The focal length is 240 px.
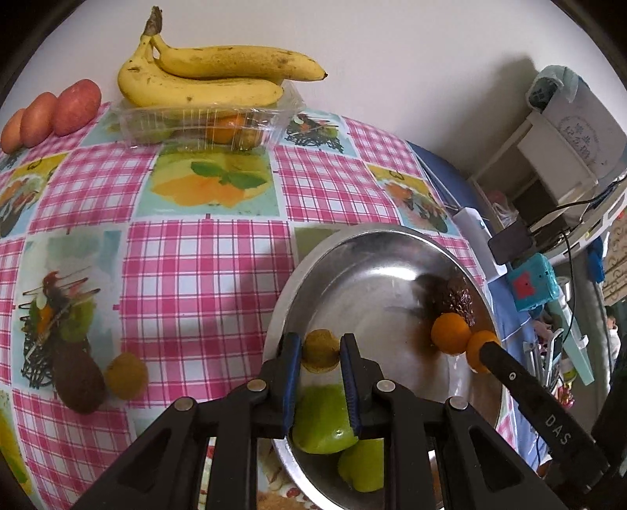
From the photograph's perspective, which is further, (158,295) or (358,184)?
(358,184)

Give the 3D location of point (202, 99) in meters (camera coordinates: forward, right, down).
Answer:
(0.144, -0.096, -0.147)

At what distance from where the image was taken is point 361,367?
0.091 meters

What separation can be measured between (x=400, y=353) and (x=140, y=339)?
18.8 cm

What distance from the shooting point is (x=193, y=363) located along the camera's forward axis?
123 mm

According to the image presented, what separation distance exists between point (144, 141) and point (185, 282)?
161 millimetres

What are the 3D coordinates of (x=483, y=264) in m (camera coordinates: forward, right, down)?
(0.287, 0.239, -0.017)

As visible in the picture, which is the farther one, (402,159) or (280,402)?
(402,159)

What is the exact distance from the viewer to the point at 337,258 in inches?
6.46

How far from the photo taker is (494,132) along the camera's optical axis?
15.15 inches

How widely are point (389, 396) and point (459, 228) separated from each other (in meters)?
0.314

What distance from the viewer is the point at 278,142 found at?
22.4 cm

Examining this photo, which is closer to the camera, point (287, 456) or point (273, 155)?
point (287, 456)

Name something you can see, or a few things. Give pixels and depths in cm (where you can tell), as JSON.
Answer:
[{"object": "steel bowl", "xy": [314, 271], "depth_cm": 14.5}, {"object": "counter", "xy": [204, 259], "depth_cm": 14.8}, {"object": "dark fruit", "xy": [78, 379]}, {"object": "small brown-green fruit", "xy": [320, 350], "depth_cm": 12.4}]

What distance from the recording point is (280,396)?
0.074 m

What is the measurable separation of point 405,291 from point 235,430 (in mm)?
184

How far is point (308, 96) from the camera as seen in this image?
0.298 metres

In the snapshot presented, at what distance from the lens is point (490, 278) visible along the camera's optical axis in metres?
0.283
